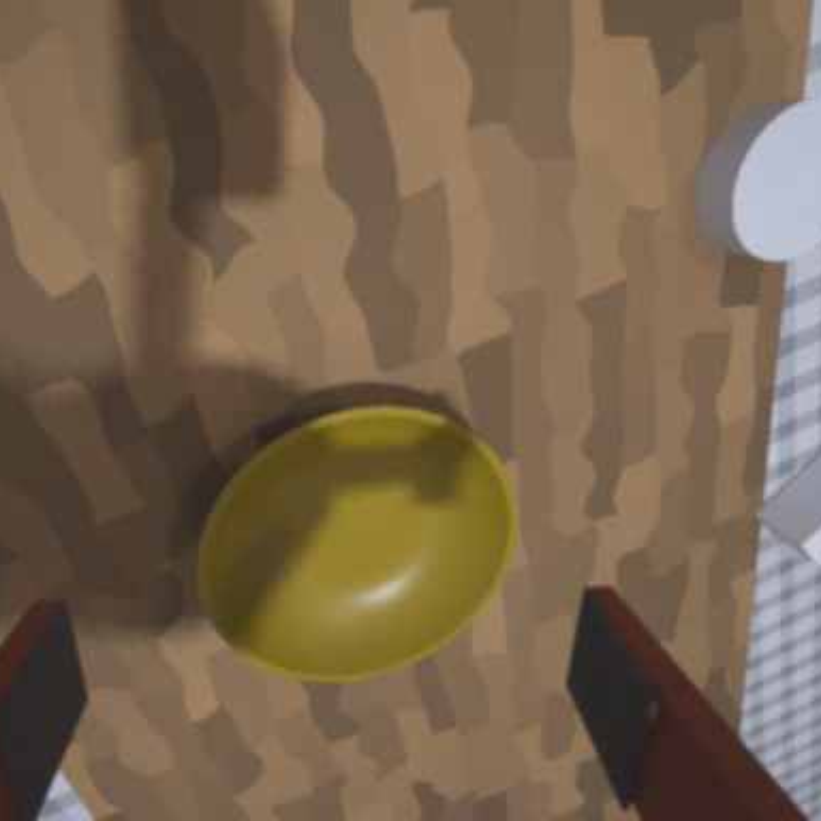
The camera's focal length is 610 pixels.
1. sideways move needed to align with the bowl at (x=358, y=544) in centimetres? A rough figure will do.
Right: 1 cm.
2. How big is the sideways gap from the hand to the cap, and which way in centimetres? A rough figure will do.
Right: 14 cm.
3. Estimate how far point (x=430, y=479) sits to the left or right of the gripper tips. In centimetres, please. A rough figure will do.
Right: 4 cm.
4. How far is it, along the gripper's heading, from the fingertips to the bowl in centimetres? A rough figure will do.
10 cm.
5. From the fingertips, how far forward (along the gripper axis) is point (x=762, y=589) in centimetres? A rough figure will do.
15 cm.
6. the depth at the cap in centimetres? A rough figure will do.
19 cm.
